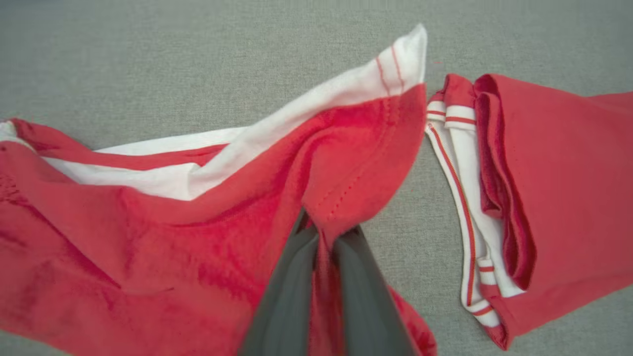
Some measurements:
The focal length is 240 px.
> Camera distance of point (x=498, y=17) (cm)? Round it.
It's about 24 cm away.
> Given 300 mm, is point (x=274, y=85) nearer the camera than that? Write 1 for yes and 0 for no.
1
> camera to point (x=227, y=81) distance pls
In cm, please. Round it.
21 cm.
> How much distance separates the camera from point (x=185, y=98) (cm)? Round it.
20 cm.
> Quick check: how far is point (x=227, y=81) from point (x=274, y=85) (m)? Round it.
Roughly 0.04 m in a straight line.
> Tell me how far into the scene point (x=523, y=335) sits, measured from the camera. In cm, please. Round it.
16 cm.
